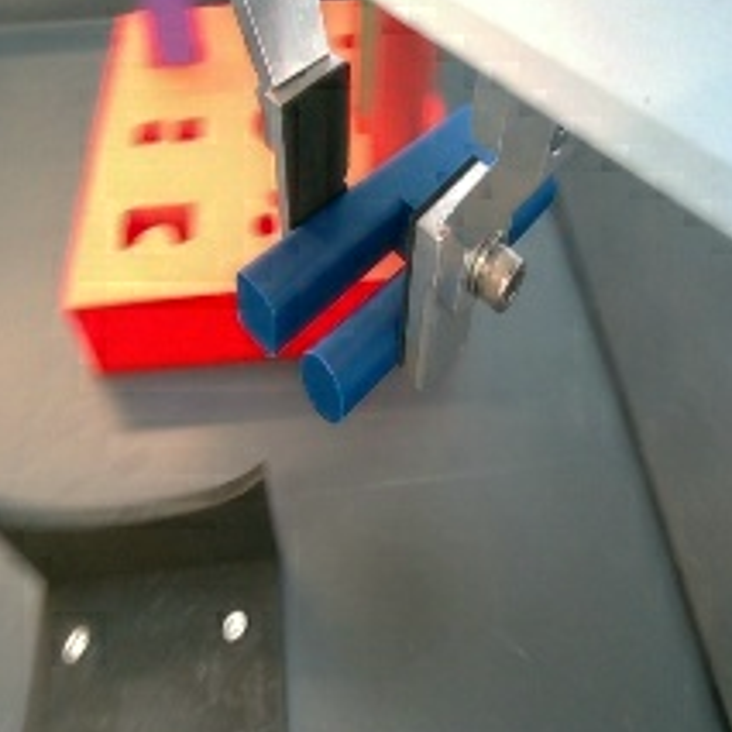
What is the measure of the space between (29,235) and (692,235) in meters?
0.438

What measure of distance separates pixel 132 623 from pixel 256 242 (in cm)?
16.8

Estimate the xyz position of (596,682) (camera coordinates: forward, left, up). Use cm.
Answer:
(26.0, -11.2, -11.6)

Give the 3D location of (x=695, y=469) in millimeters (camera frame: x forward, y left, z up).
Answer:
(286, -174, -41)

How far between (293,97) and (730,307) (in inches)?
10.82

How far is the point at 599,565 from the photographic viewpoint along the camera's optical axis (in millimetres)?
287

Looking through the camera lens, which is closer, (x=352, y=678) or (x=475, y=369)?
(x=352, y=678)

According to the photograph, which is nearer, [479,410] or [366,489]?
[366,489]

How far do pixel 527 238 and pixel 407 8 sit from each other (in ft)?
1.092

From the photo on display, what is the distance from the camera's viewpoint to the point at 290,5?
0.396ft

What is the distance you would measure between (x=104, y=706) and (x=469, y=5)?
262mm

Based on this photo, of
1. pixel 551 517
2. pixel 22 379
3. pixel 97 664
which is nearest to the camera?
pixel 97 664

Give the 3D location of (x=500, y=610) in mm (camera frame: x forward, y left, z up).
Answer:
(274, -69, -94)

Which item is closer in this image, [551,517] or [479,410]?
[551,517]

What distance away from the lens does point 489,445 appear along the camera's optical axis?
317 millimetres

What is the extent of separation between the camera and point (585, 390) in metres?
0.337

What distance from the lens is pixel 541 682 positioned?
10.20 inches

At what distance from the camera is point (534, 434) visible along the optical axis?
32.1cm

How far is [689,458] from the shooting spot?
291 mm

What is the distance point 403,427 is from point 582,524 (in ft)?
0.349

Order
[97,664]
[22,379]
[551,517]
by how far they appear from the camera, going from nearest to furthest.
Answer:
1. [97,664]
2. [551,517]
3. [22,379]

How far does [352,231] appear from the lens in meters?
0.144

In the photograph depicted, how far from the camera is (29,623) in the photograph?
0.848 ft
